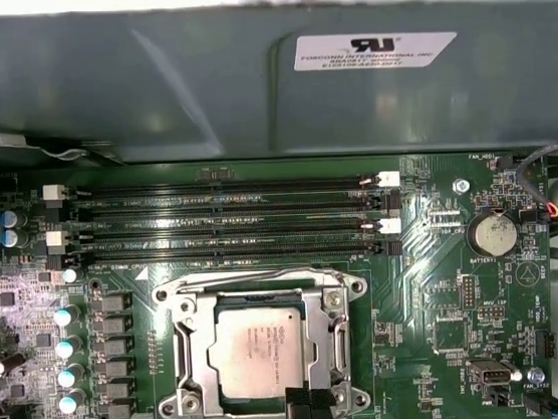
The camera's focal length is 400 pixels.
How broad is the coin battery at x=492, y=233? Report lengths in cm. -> About 2.3 cm.
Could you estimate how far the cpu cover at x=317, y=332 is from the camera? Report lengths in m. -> About 0.185 m.
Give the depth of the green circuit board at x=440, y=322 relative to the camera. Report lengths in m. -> About 0.194 m.
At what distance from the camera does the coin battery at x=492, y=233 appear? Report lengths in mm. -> About 187 mm.
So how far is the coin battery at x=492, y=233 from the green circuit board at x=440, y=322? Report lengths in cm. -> About 4.9 cm.
